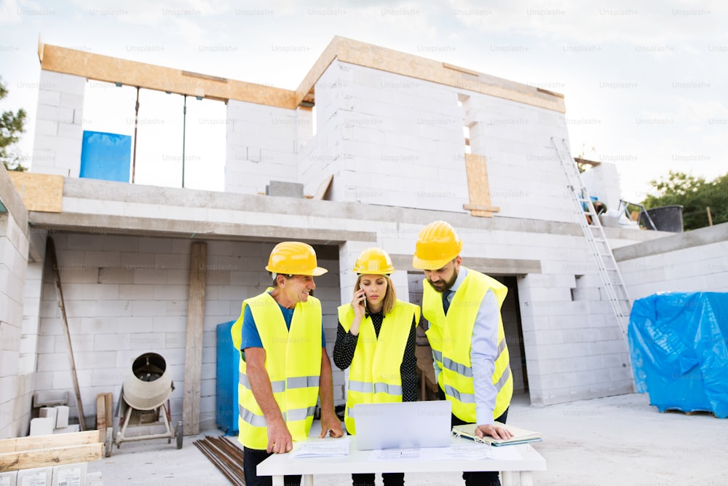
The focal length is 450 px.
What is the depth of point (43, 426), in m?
5.219
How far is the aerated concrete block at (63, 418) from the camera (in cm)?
566.8
